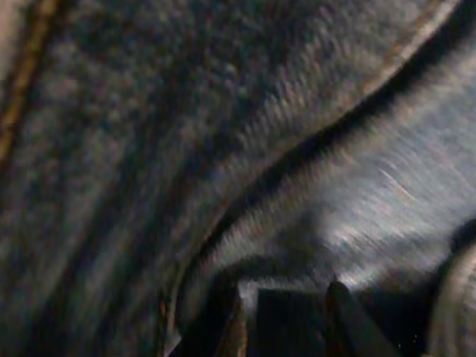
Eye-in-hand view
Operator: In the picture from the camera on the wrist, what's the up/down difference between the jeans seen at (284, 84) and the gripper's direction line in cm?
Robot: up: 4.0 centimetres
Operator: Along the line the hand is pointing, how far ahead of the fingertips does the jeans seen at (284, 84) lie in cm?
Robot: 3.3 centimetres
